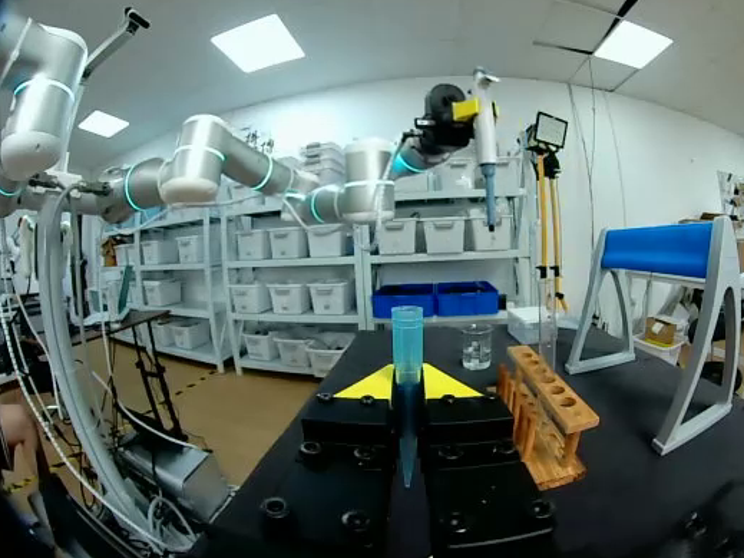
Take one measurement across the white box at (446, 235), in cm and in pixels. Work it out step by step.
Physical span ≈ 25.1 cm
Edge pixels: (425, 235), (463, 235)
Apparent span = 463 − 425 = 38 px
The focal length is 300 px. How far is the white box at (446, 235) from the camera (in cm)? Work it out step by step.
Depth = focal length × physical span ÷ apparent span = 300 × 25.1 ÷ 38 = 198.2 cm
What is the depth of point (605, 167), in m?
2.453
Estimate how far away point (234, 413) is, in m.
1.519
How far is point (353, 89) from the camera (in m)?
2.571
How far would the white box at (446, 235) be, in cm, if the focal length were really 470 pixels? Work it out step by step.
Depth = focal length × physical span ÷ apparent span = 470 × 25.1 ÷ 38 = 310.4 cm
